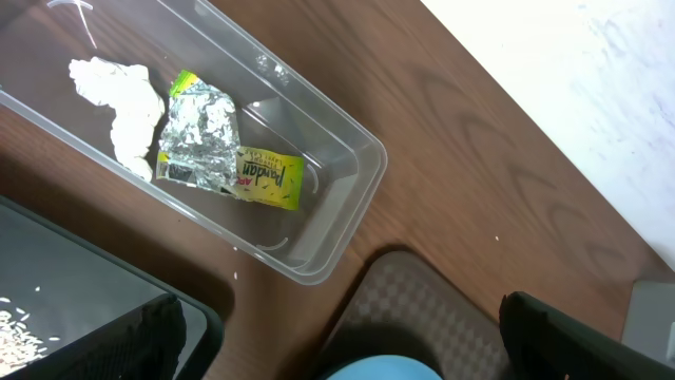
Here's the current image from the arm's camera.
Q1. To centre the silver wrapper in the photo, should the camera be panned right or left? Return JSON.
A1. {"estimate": "left"}

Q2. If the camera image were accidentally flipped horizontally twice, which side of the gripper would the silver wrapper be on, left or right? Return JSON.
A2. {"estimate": "left"}

